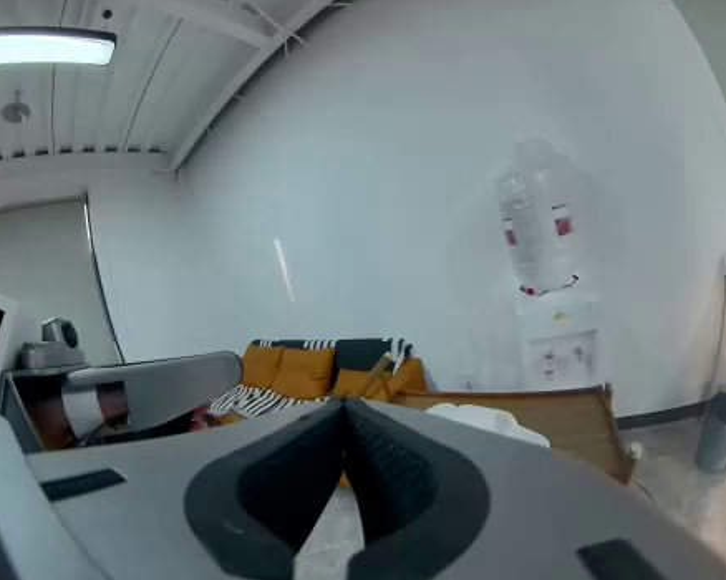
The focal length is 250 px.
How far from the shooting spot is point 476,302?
3.812 feet

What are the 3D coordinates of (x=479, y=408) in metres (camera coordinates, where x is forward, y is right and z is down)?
(0.605, 0.312, 0.315)

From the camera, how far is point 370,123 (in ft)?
3.949

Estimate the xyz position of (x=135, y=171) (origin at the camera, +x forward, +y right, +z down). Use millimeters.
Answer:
(1941, -2495, -1291)

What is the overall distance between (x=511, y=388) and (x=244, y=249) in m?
2.148

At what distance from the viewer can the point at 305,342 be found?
5.832 ft

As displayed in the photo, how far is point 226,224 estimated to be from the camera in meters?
2.062

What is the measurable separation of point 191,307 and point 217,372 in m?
2.840

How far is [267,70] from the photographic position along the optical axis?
4.802 ft

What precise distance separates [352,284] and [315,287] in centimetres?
29.7

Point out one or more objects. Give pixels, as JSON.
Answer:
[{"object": "table", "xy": [564, 415]}]

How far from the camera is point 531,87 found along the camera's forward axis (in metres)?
0.788

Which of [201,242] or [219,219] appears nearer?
[219,219]

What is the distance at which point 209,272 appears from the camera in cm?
240.1

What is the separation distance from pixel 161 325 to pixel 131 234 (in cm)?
100.2

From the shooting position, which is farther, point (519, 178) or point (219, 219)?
point (219, 219)

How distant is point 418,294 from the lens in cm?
131.0

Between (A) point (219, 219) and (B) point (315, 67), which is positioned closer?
(B) point (315, 67)
